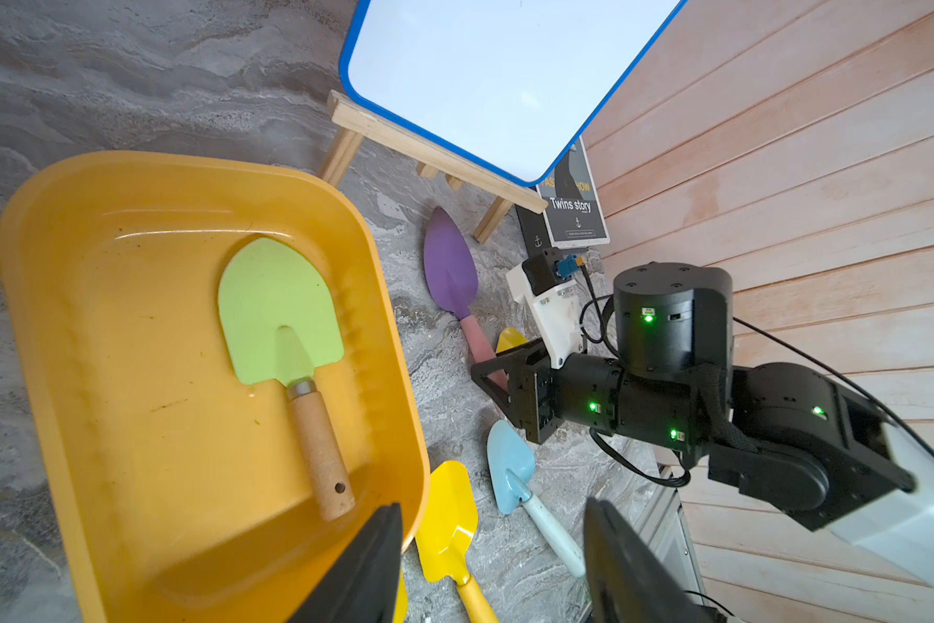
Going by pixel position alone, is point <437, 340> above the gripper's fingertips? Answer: yes
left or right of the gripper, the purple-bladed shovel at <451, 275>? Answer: left
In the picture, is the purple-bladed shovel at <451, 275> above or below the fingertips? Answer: above
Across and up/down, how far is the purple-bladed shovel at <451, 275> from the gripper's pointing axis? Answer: 0.044 meters left, 0.046 meters down
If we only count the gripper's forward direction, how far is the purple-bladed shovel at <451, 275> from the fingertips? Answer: 0.292 meters
